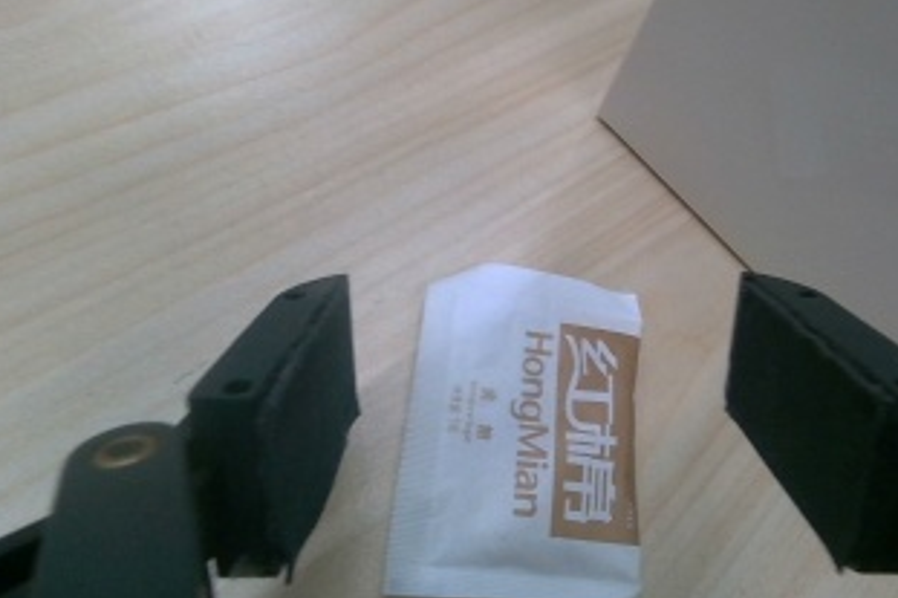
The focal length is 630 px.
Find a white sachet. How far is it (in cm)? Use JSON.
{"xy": [526, 437], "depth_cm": 12.6}
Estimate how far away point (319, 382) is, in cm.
8.4
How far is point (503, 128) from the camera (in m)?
0.170
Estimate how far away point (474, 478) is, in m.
0.121
